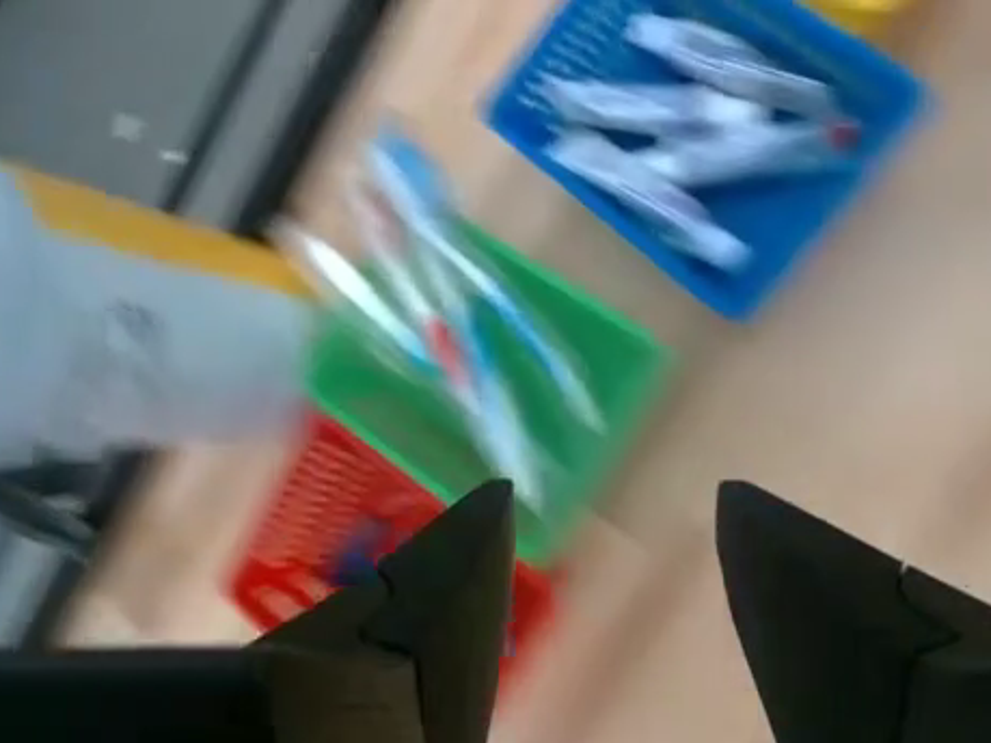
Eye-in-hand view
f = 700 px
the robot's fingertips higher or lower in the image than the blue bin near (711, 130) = lower
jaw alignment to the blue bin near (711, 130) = right 58 mm and up 60 mm
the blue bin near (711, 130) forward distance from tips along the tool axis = 238 mm
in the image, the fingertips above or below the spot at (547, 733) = above
